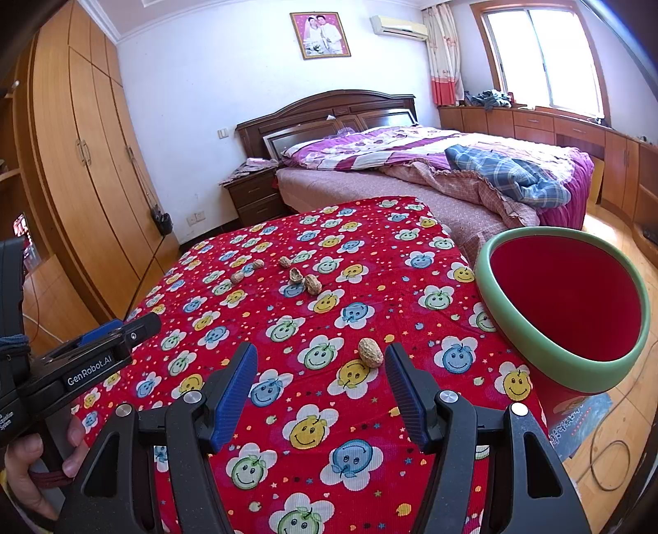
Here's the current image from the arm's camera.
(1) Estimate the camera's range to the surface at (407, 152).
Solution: 0.96 meters.
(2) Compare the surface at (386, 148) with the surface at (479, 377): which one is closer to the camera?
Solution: The surface at (479, 377).
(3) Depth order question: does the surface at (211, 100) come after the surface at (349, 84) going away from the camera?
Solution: No.
